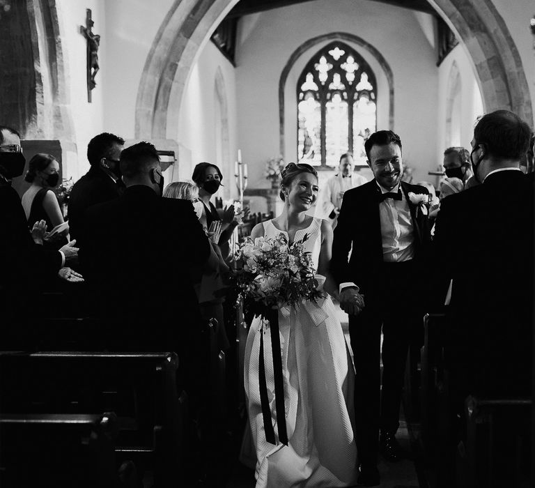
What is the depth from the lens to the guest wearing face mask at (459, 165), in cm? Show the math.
Edge pixels: (454, 146), (464, 188)
Physical size across the view ≈ 30.7 cm
Size in pixels = √((464 - 454)² + (188 - 146)²) = 43 px
Focal length ≈ 620 px
Depth = focal length × physical size / size in pixels = 620 × 30.7 / 43 = 442.7 cm
